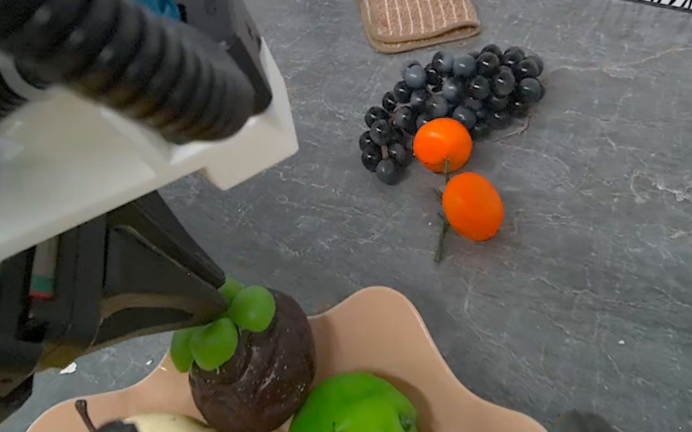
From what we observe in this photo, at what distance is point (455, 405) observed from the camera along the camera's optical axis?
0.269m

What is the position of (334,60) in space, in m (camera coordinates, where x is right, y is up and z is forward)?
(-0.013, 0.158, 0.579)

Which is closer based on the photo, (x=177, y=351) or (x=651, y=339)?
(x=177, y=351)

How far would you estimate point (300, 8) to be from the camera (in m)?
0.675

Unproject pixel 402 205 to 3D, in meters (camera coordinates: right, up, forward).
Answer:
(0.042, 0.010, 0.423)

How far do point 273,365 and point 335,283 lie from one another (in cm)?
13.6

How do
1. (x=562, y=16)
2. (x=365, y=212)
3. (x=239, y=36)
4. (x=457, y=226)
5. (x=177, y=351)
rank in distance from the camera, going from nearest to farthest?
1. (x=239, y=36)
2. (x=177, y=351)
3. (x=457, y=226)
4. (x=365, y=212)
5. (x=562, y=16)

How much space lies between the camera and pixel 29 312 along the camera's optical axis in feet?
0.494

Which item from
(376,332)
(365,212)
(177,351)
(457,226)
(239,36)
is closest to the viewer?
(239,36)

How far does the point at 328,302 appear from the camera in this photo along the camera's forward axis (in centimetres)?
38.0

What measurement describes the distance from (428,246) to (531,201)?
0.267ft

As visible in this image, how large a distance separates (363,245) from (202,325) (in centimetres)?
17.5

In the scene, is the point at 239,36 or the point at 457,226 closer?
the point at 239,36

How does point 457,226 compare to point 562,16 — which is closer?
point 457,226

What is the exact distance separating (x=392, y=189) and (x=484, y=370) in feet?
0.496

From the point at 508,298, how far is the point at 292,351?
6.18 inches

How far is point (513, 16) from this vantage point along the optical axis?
1.861 feet

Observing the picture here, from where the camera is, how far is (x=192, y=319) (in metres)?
0.236

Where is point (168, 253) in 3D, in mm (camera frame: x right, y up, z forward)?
(-68, -12, 218)

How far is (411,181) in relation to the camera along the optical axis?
43.8 cm

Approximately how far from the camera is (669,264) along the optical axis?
348 mm

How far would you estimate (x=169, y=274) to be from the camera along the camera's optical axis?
7.91 inches

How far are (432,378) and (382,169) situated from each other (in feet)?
0.616
